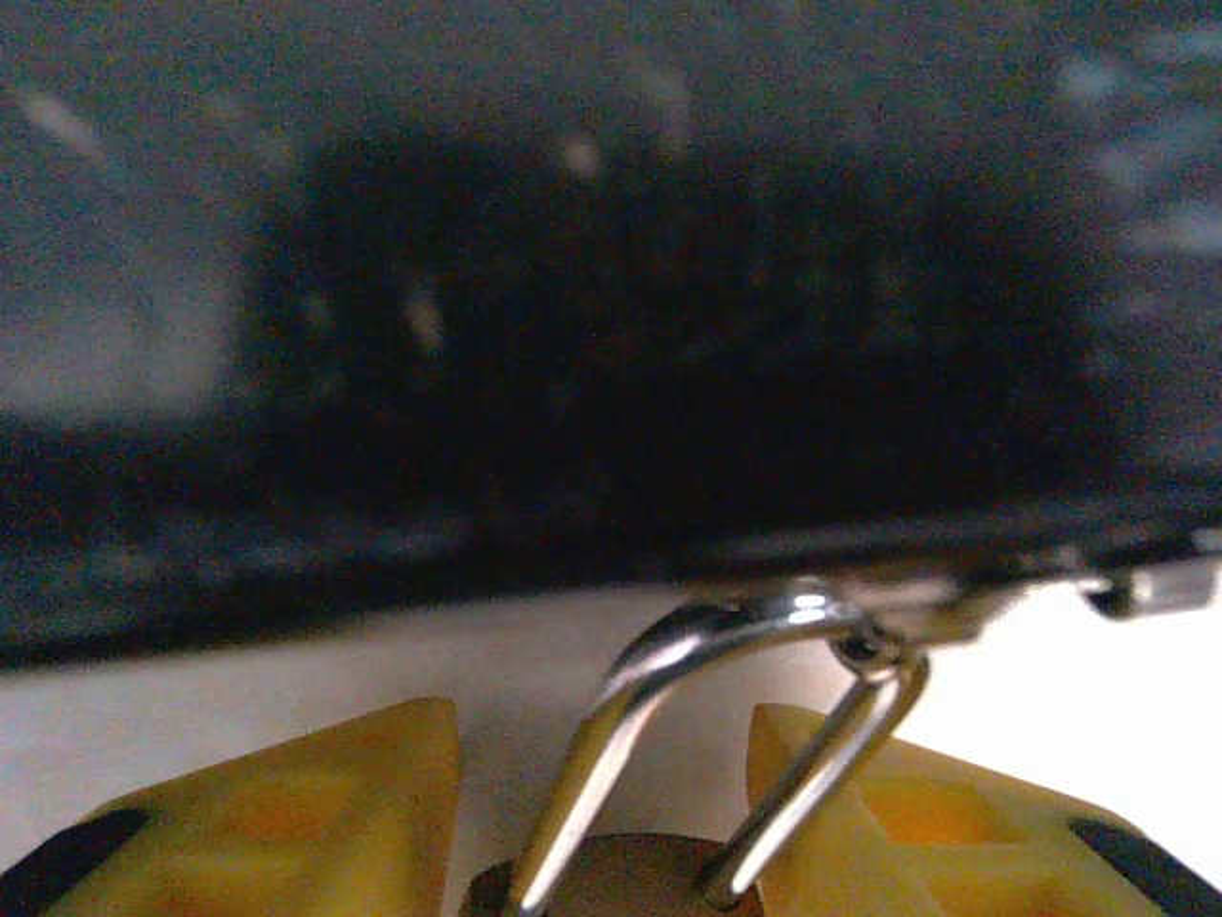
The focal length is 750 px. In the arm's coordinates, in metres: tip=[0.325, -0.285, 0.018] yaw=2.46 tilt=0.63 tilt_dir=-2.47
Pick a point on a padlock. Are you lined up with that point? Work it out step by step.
Padlock: at (640, 881)
Where the gripper would land if lowered vertically: (599, 731)
Gap right in the picture ≈ 0.001 m
Gap up in the picture ≈ -0.009 m
Picture right, in the arm's axes = (cos(yaw), sin(yaw)) = (cos(2.46), sin(2.46)) = (-0.777, 0.630)
Picture up, in the arm's axes = (-sin(yaw), cos(yaw)) = (-0.630, -0.777)
Move = gap right · picture right + gap up · picture up = 0.001 · (-0.777, 0.630) + (-0.009) · (-0.630, -0.777) = (0.005, 0.008) m
Goal = tip + move = (0.325, -0.285) + (0.005, 0.008) = (0.330, -0.277) m
Distance to move = √(0.005² + 0.008²) = 0.009 m
Lined up (within 0.02 m)? 0.009 < 0.02, so yes
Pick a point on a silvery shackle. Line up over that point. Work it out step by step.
Silvery shackle: at (661, 658)
Where the gripper would land if lowered vertically: (599, 731)
Gap right in the picture ≈ -0.002 m
Gap up in the picture ≈ 0.014 m
Picture right, in the arm's axes = (cos(yaw), sin(yaw)) = (cos(2.46), sin(2.46)) = (-0.777, 0.630)
Picture up, in the arm's axes = (-sin(yaw), cos(yaw)) = (-0.630, -0.777)
Move = gap right · picture right + gap up · picture up = -0.002 · (-0.777, 0.630) + 0.014 · (-0.630, -0.777) = (-0.007, -0.012) m
Goal = tip + move = (0.325, -0.285) + (-0.007, -0.012) = (0.318, -0.297) m
Distance to move = √((-0.007)² + (-0.012)²) = 0.014 m
Already lined up (within 0.02 m)? 0.014 < 0.02, so yes
